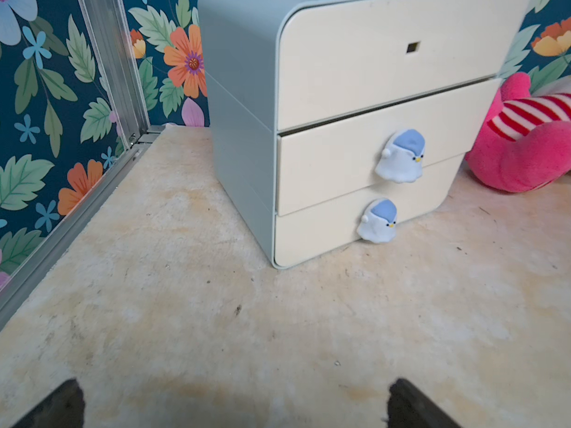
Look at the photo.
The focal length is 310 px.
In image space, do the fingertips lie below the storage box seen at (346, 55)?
Yes
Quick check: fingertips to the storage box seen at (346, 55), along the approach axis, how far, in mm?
Approx. 116 mm
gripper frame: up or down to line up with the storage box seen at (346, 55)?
Up
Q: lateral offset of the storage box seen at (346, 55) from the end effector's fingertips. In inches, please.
Right 2.0 in
